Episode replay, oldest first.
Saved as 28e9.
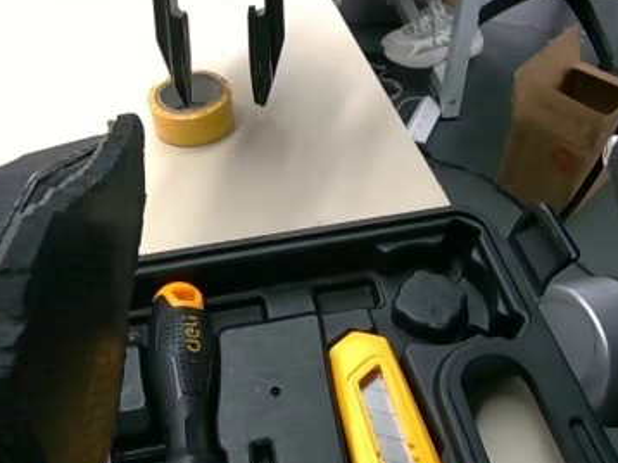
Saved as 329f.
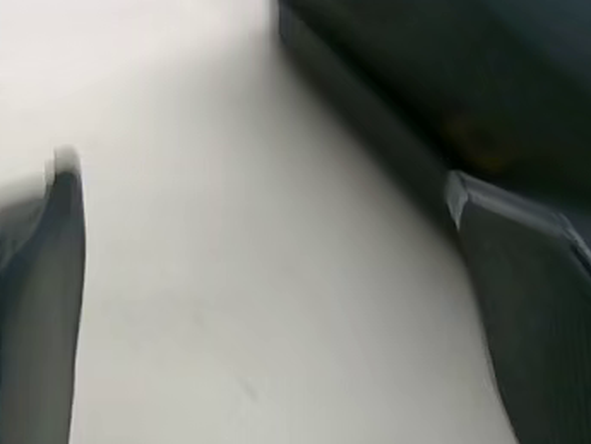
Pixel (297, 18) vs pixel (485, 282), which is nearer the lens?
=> pixel (485, 282)
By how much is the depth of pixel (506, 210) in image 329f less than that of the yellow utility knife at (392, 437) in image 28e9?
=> 0.156 m
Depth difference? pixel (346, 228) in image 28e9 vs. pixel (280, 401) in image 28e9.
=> 0.042 m
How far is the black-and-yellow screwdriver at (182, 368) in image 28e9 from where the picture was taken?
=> 0.259 m
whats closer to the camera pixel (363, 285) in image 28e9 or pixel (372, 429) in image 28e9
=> pixel (372, 429) in image 28e9
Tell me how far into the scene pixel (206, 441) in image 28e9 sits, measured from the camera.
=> 0.242 m
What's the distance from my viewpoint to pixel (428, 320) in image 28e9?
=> 0.271 m
